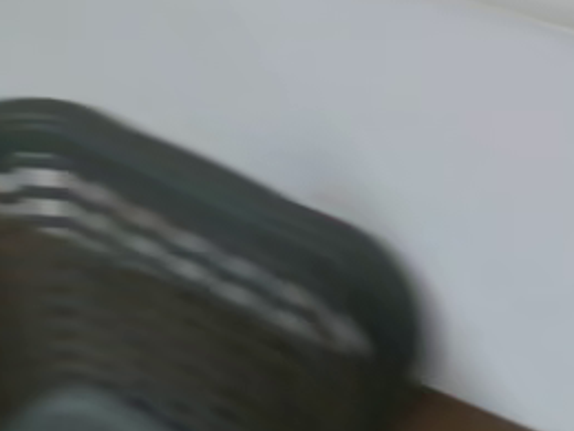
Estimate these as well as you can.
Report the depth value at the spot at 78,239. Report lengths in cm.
Around 46.4 cm.
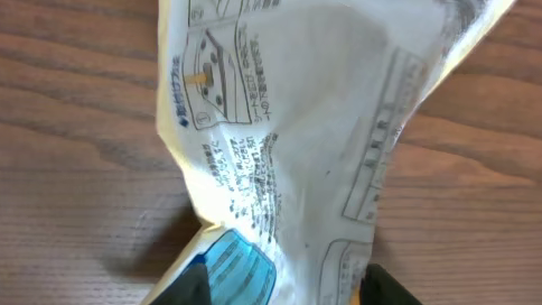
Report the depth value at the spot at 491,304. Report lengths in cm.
Around 19.3 cm.
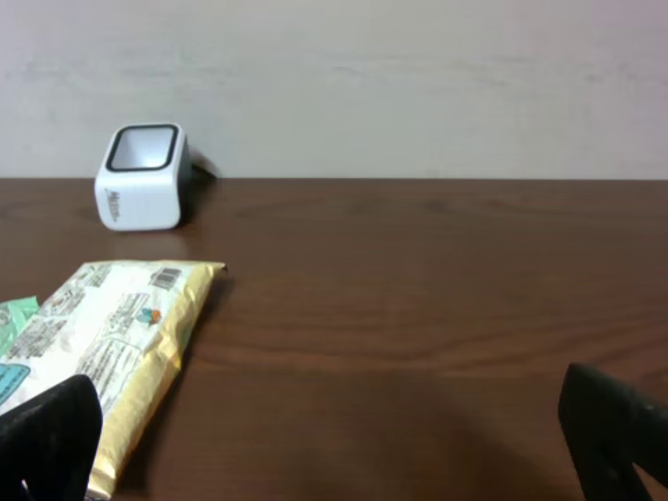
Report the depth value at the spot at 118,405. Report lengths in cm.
Around 25.4 cm.
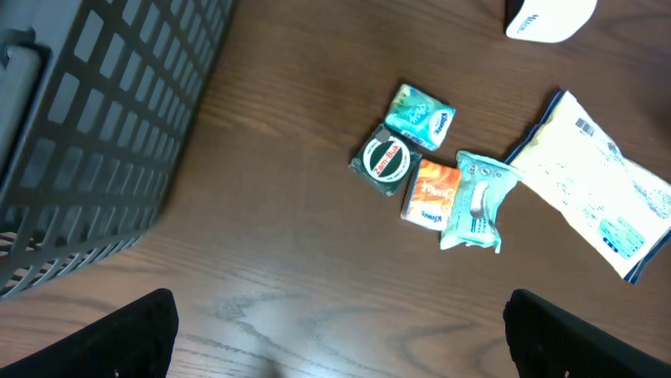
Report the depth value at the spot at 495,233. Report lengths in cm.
Around 40.9 cm.
